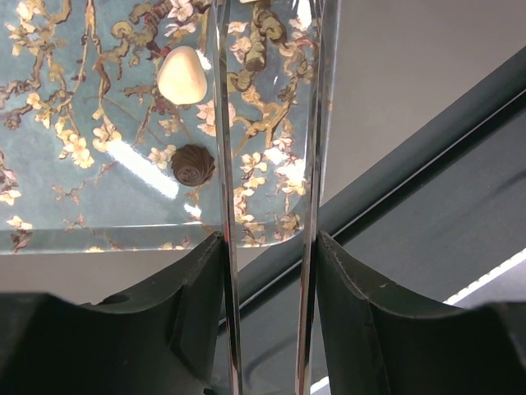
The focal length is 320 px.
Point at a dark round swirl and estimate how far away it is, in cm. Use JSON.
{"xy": [192, 160], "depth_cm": 21.8}
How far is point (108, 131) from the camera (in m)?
0.21
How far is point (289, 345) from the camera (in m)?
0.31
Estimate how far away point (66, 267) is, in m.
0.26
